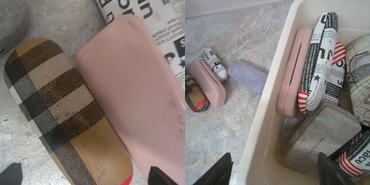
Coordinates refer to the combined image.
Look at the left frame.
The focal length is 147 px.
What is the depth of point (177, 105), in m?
0.12
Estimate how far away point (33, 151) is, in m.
0.16
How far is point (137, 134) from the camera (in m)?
0.13
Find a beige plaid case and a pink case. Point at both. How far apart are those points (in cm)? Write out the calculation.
Beige plaid case: at (68, 118), depth ≈ 12.7 cm
Pink case: at (150, 110), depth ≈ 12.4 cm
Offset across the image ≈ 7.0 cm
Depth offset = 12.7 - 12.4 = 0.3 cm
Distance = √(offset across the image² + depth offset²) = √(7.0² + 0.3²) = 7.0 cm
